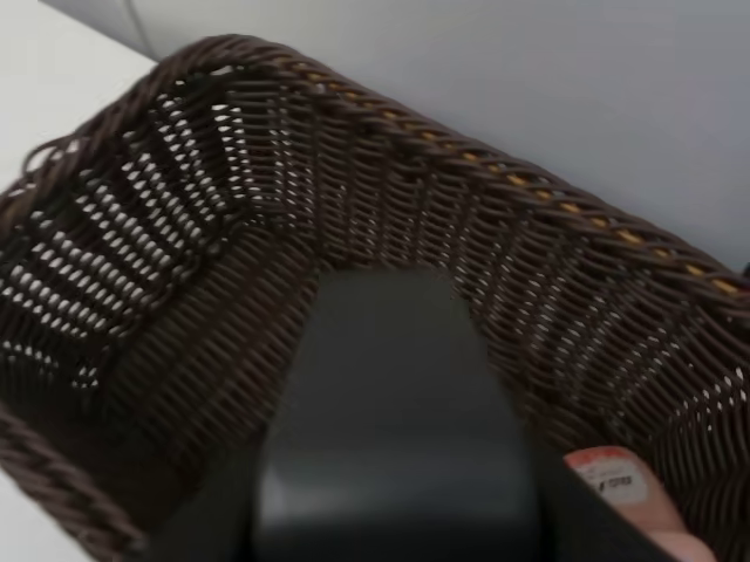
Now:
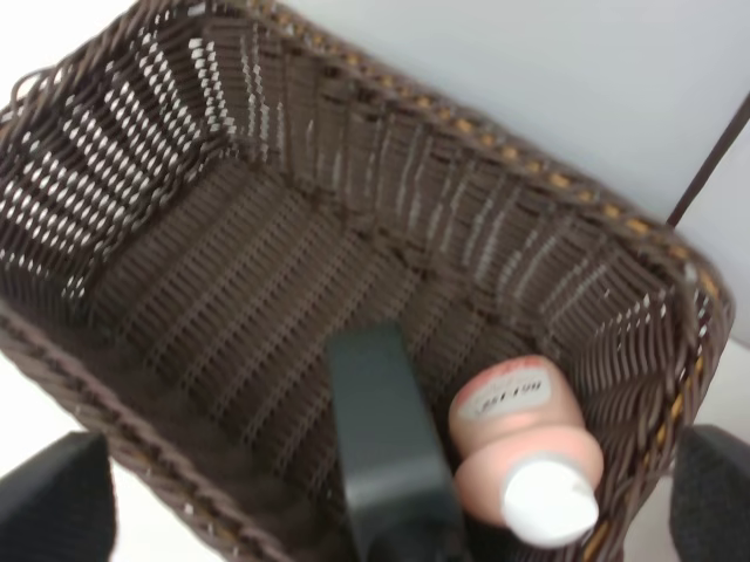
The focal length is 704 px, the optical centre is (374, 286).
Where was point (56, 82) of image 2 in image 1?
[70, 155]
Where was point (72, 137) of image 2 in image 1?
[86, 214]
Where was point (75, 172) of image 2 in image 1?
[89, 252]
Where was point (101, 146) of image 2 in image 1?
[117, 223]
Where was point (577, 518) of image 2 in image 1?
out of view
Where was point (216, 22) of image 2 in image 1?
[241, 84]
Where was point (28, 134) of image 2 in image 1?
[38, 212]
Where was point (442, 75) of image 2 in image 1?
[482, 131]
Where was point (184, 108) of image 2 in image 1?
[207, 178]
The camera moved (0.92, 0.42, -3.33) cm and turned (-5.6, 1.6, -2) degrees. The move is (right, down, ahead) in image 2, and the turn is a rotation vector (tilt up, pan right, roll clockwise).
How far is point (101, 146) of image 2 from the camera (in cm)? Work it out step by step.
In image 1: (117, 223)
Lens distortion: small
Without the rotation = (117, 223) rotated by (5.6, -1.6, 2) degrees = (94, 142)
Parallax in x = 94 - 101 = -7 px, too small to triangulate
Estimated depth ≈ 33.7 cm
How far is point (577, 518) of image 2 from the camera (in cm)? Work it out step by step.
In image 1: out of view, so can't triangulate
Estimated depth ≈ 20.7 cm
